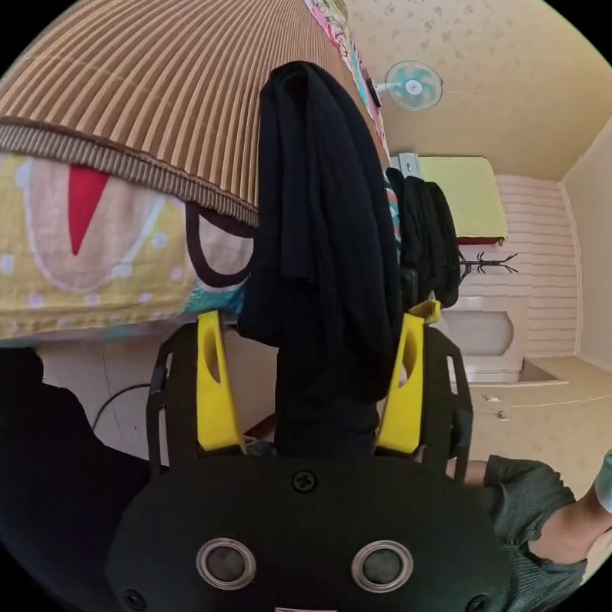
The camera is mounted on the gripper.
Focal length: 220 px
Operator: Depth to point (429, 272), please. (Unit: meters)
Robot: It's about 0.756 meters away.
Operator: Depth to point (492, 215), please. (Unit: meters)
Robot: It's about 2.309 meters away.
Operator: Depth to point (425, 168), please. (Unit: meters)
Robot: It's about 2.629 meters away.
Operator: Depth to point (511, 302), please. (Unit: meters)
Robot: It's about 2.612 meters away.
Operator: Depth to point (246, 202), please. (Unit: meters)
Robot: It's about 0.194 meters away.
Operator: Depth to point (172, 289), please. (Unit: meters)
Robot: It's about 0.164 meters away.
